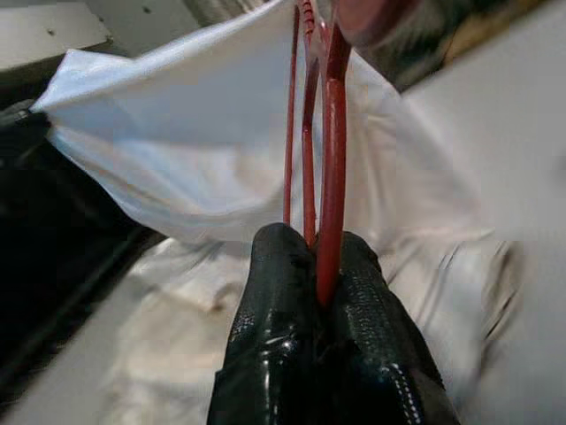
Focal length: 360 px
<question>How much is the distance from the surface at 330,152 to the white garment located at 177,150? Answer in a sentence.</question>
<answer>From the surface at 330,152 to the white garment located at 177,150 it is 23.8 cm.</answer>
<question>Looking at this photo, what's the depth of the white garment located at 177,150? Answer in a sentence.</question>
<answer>The white garment located at 177,150 has a depth from the camera of 28.3 cm.</answer>
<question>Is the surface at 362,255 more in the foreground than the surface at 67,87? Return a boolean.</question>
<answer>True</answer>
